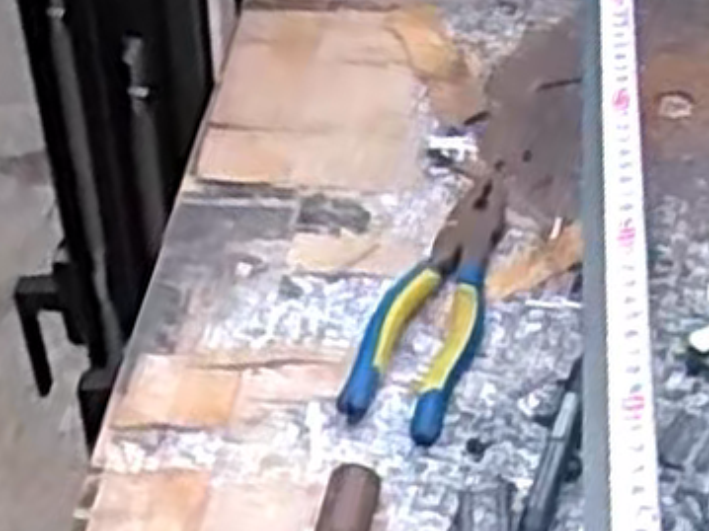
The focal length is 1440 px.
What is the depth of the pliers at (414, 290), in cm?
76.8
